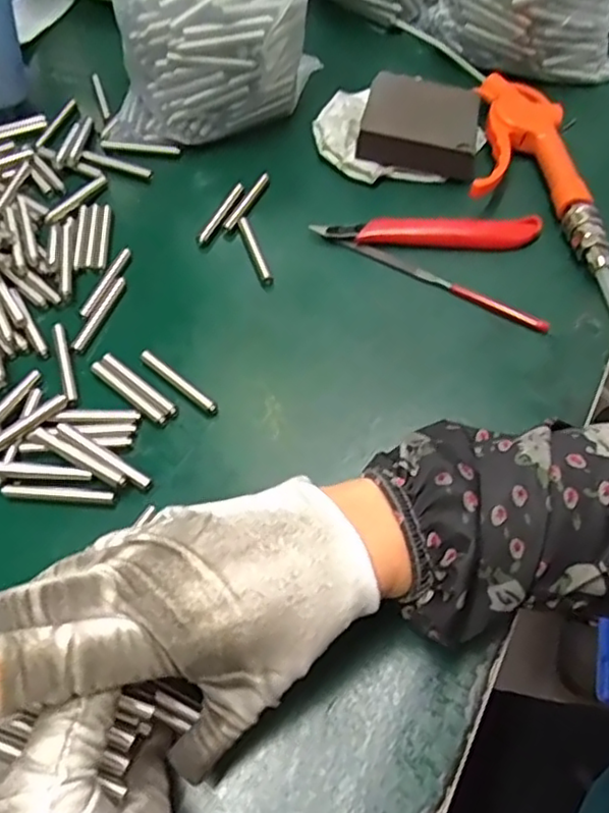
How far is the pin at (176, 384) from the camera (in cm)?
38.6
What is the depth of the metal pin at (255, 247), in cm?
43.8
